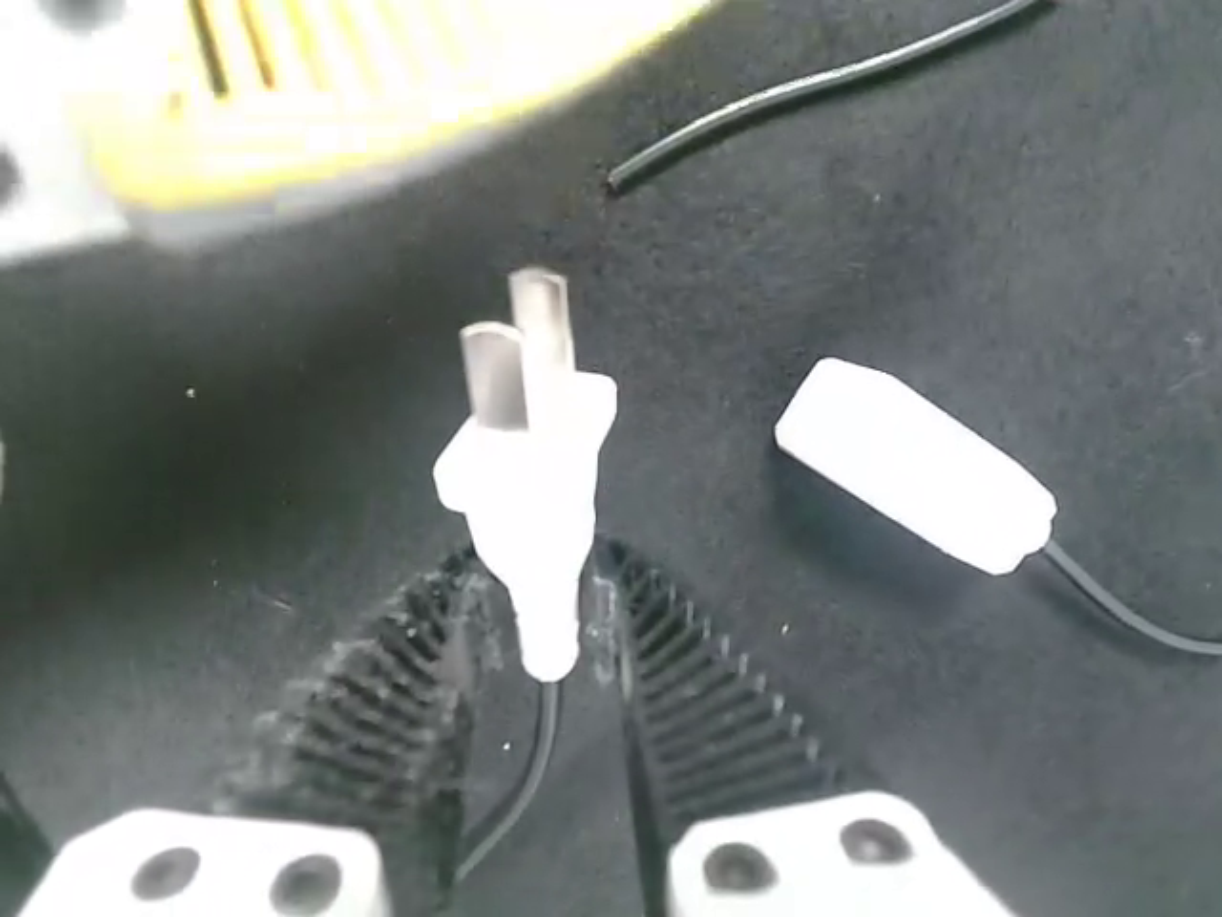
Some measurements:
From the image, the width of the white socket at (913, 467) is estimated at 21 millimeters.
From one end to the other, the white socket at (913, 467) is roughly 54 millimeters.
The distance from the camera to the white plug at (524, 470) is 110 millimeters.
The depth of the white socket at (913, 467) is 156 millimeters.
